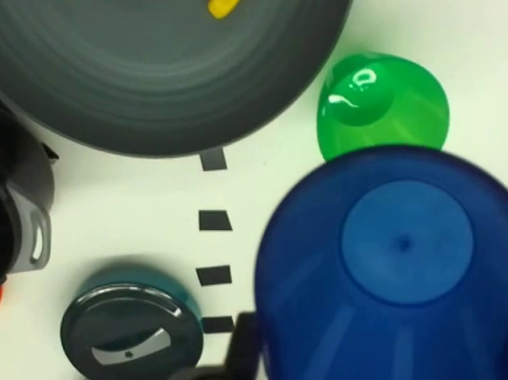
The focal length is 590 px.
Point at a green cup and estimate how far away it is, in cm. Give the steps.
Location: (400, 116)
Edges: (317, 109), (446, 96)
Apparent span = sqrt((446 - 317)^2 + (109 - 96)^2) = 130 px
True span ≈ 8.1 cm
Distance = focal length * true span / apparent span = 590 * 8.1 / 130 = 36.8 cm
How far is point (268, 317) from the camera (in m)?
0.155
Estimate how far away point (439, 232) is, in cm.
14.8
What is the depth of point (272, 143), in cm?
42.5
